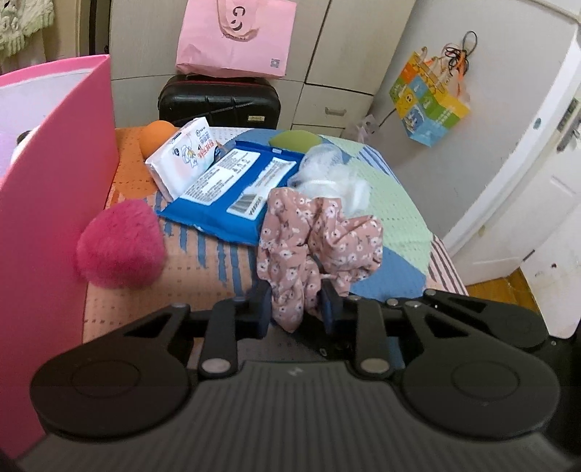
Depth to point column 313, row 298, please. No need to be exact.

~6 inches.

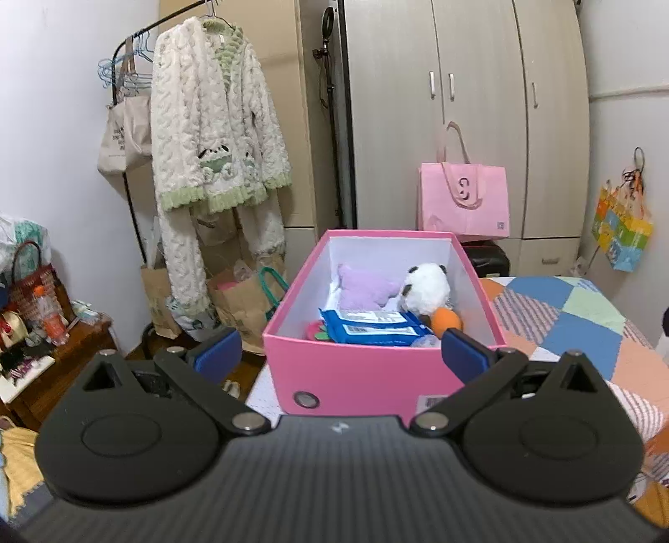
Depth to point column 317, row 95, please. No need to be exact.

~49 inches.

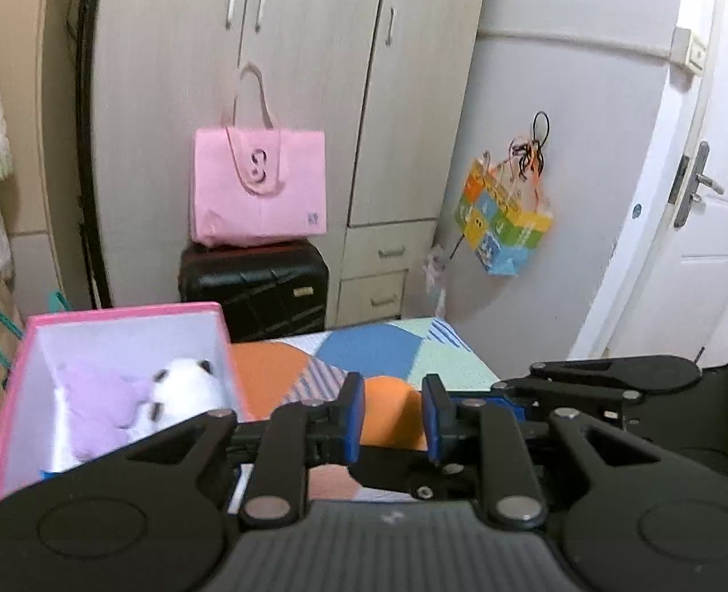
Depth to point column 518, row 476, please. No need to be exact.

~3 inches.

